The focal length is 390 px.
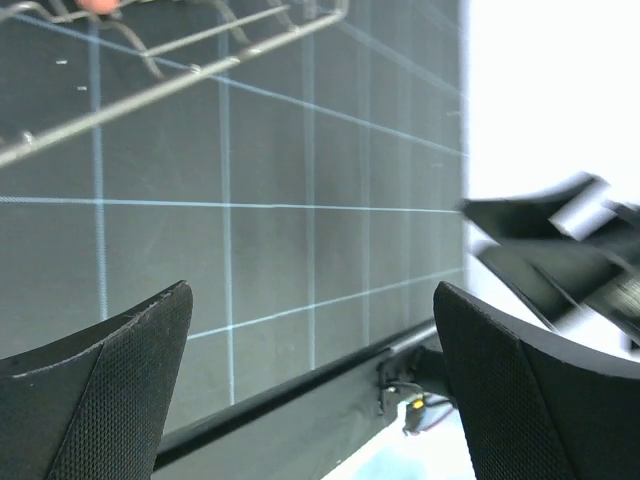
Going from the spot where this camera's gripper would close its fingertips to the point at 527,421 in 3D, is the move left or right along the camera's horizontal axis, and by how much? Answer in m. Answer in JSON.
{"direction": "right", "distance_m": 0.048}

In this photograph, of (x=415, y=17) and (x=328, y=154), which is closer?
(x=328, y=154)

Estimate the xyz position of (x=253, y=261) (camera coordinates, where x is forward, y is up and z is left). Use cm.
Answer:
(36.6, -1.8, 6.3)

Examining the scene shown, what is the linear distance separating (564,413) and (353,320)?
42.4cm

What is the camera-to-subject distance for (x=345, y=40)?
1.523ft

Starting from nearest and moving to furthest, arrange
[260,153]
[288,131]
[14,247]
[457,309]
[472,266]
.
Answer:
[457,309], [14,247], [260,153], [288,131], [472,266]

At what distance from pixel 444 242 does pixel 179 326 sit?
614 millimetres

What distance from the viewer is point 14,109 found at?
0.227m

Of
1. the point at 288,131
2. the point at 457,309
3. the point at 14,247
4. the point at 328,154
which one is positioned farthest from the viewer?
the point at 328,154

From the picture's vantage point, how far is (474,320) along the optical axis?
0.364 feet

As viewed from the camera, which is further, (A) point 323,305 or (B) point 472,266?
(B) point 472,266

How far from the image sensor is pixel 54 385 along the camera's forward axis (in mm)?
70

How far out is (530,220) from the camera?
35.6cm

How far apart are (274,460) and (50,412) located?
1.209 ft

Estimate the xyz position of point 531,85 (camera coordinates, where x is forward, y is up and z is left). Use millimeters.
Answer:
(732, 295, -396)

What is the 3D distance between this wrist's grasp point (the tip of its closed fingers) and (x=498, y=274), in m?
0.184

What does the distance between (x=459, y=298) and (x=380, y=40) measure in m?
0.491

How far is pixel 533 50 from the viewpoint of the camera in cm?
72.6

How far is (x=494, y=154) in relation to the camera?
78.2cm

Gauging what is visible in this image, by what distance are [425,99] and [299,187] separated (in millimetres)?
331

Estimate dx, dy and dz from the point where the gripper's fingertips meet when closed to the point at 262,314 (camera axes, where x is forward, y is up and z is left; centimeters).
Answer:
(22.7, -5.1, 5.3)

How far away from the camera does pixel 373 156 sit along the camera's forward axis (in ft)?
1.687

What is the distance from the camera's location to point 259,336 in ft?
1.226

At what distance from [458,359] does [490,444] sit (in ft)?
0.088

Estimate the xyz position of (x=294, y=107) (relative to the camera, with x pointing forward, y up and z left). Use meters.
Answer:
(0.402, 0.138, 0.027)

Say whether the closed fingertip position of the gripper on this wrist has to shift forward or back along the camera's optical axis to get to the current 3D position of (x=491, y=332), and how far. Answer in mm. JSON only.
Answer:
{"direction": "back", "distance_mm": 49}
